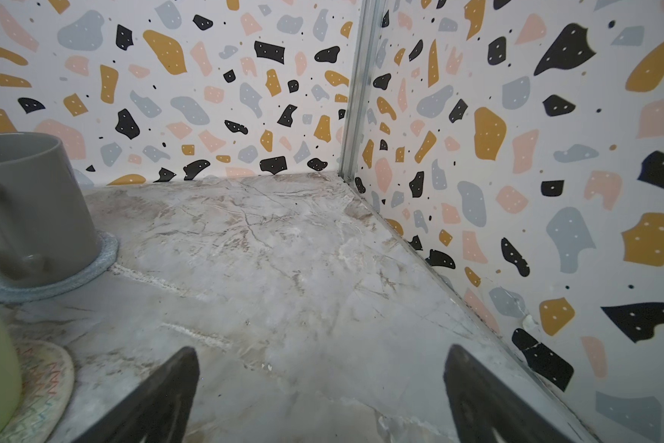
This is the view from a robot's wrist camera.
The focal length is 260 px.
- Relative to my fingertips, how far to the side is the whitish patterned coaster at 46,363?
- About 8.0 in to the left, I think.
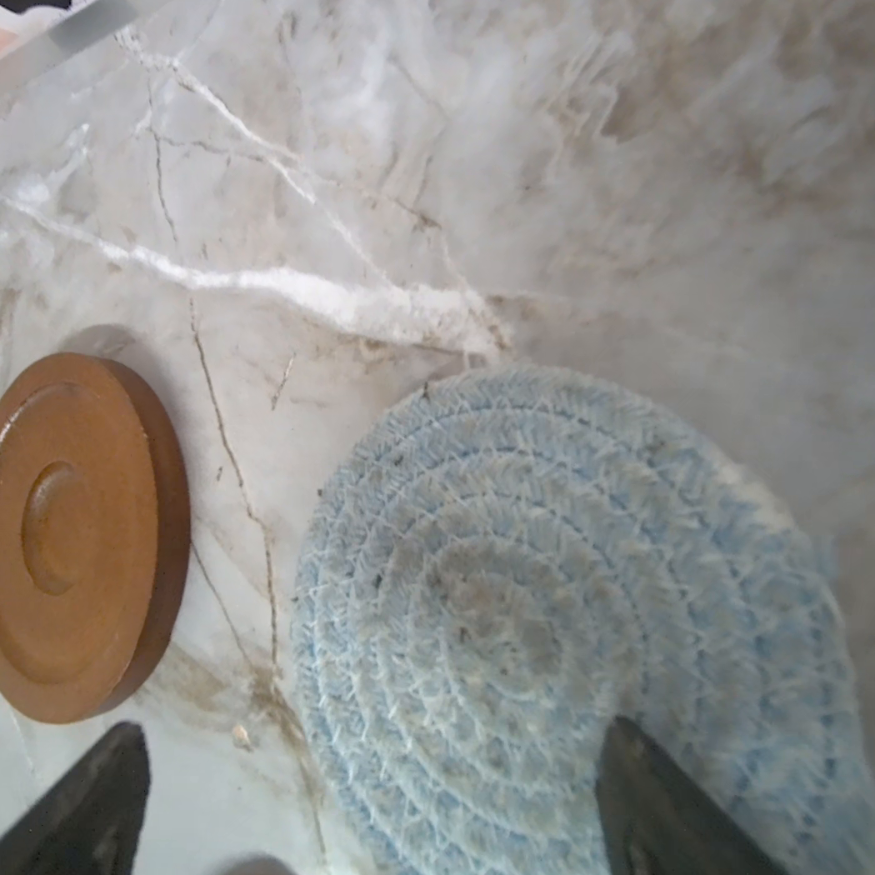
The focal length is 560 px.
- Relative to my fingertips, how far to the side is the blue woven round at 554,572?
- About 1.3 in to the right, I think.
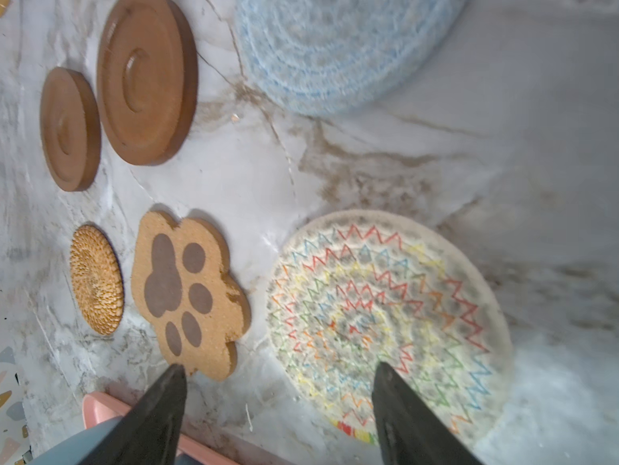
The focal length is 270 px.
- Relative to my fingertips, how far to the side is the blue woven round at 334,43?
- About 0.9 in to the right, I think.
